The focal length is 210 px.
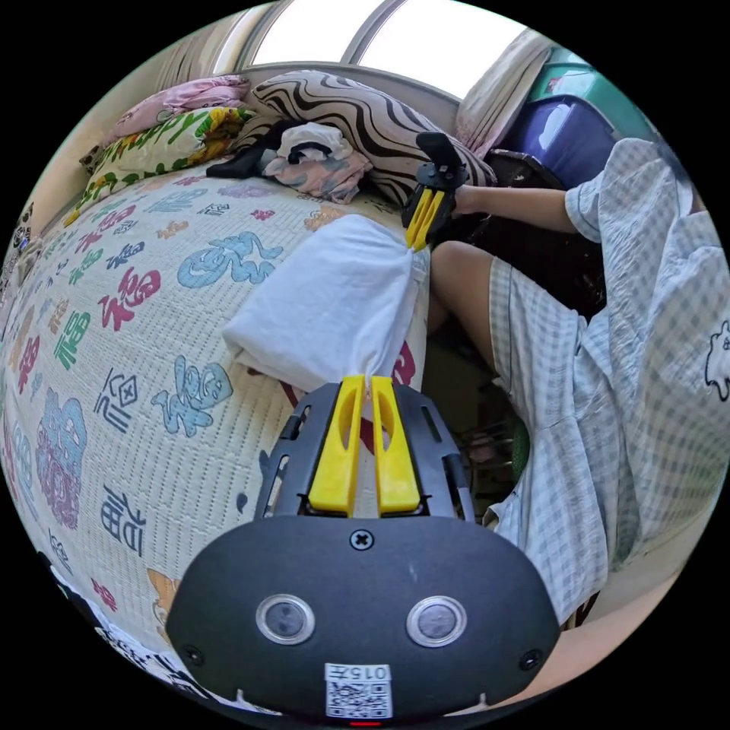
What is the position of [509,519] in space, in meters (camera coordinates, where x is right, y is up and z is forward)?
(0.180, -0.184, 0.196)

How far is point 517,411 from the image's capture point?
0.30m

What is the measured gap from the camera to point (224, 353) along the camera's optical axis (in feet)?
0.61

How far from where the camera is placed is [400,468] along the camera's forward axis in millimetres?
71

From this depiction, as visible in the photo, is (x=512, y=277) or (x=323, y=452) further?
(x=512, y=277)

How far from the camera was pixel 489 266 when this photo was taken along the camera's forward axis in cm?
32.8

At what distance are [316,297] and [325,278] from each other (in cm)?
2.7

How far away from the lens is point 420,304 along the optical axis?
0.34 m

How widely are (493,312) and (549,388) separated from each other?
15.5cm

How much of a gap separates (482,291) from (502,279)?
0.04 metres

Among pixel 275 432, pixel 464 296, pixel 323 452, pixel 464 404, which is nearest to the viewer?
pixel 323 452

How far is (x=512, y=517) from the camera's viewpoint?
19.7 centimetres

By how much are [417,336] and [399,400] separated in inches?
8.75

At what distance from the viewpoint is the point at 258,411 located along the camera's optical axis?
0.592ft

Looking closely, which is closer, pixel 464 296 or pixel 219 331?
pixel 219 331

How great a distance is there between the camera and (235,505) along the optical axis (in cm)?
13.9

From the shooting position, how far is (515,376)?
28.8 cm

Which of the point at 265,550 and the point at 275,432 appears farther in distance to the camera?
the point at 275,432

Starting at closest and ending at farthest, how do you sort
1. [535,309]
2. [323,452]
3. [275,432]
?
[323,452] < [275,432] < [535,309]

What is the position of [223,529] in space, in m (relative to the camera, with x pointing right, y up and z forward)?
(-0.120, -0.130, 0.125)

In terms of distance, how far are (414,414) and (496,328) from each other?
0.31 metres

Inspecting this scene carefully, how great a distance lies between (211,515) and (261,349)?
0.15m

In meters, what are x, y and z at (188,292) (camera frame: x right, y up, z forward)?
(-0.217, 0.098, 0.191)
